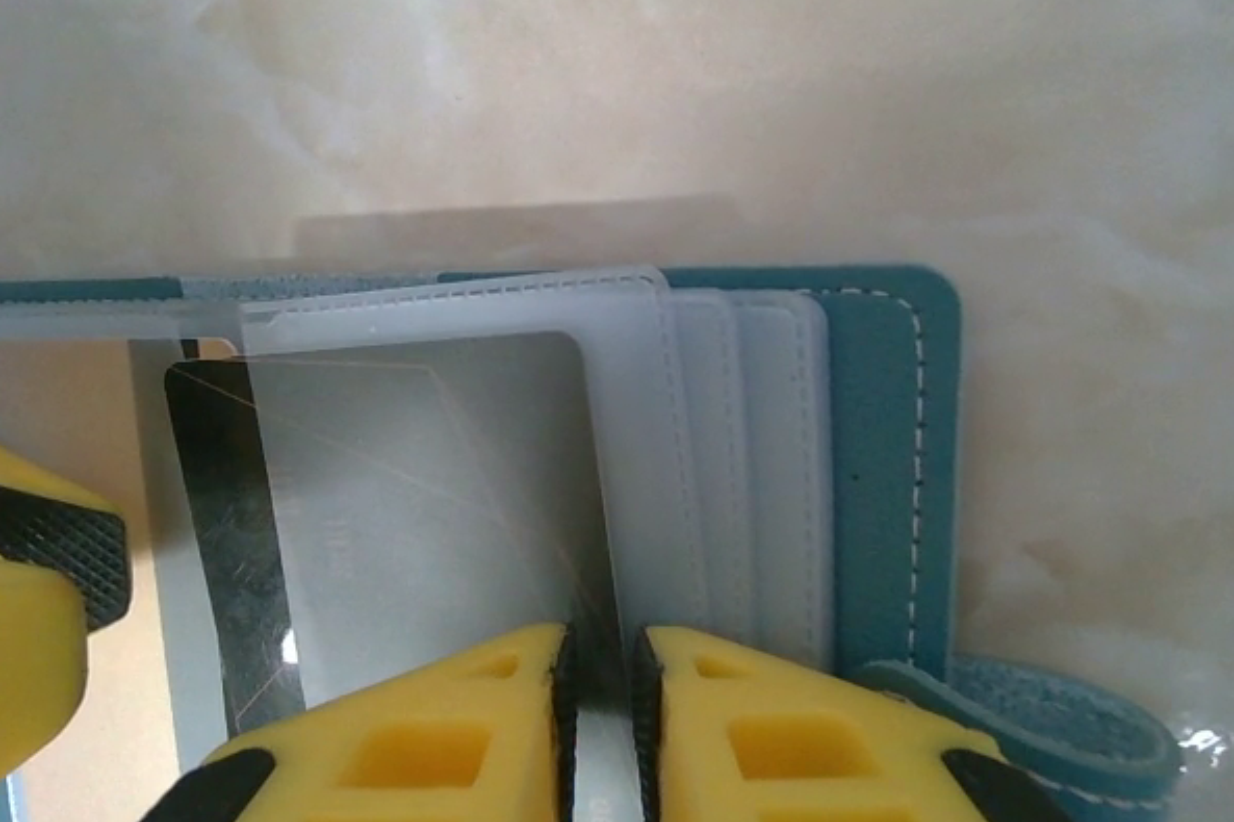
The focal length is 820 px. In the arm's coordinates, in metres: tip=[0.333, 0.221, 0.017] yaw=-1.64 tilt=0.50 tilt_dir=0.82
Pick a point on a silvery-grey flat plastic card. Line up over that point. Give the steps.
Silvery-grey flat plastic card: at (440, 492)
Where the gripper would land: (611, 663)
Offset right in the picture ≈ -0.019 m
Offset up in the picture ≈ 0.019 m
Picture right, in the arm's axes = (cos(yaw), sin(yaw)) = (cos(-1.64), sin(-1.64)) = (-0.069, -0.998)
Picture up, in the arm's axes = (-sin(yaw), cos(yaw)) = (0.998, -0.069)
Move = offset right × picture right + offset up × picture up = -0.019 × (-0.069, -0.998) + 0.019 × (0.998, -0.069) = (0.020, 0.018) m
Goal = tip + move = (0.333, 0.221) + (0.020, 0.018) = (0.353, 0.239) m
Length of the move = √(0.020² + 0.018²) = 0.027 m
Lined up before the move (within 0.02 m)? 0.027 ≥ 0.02, so no
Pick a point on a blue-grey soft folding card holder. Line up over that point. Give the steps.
Blue-grey soft folding card holder: at (887, 471)
Where the gripper would land: (611, 663)
Offset right in the picture ≈ 0.029 m
Offset up in the picture ≈ 0.025 m
Picture right, in the arm's axes = (cos(yaw), sin(yaw)) = (cos(-1.64), sin(-1.64)) = (-0.069, -0.998)
Picture up, in the arm's axes = (-sin(yaw), cos(yaw)) = (0.998, -0.069)
Move = offset right × picture right + offset up × picture up = 0.029 × (-0.069, -0.998) + 0.025 × (0.998, -0.069) = (0.023, -0.031) m
Goal = tip + move = (0.333, 0.221) + (0.023, -0.031) = (0.356, 0.190) m
Length of the move = √(0.023² + (-0.031)²) = 0.039 m
Lined up before the move (within 0.02 m)? 0.039 ≥ 0.02, so no
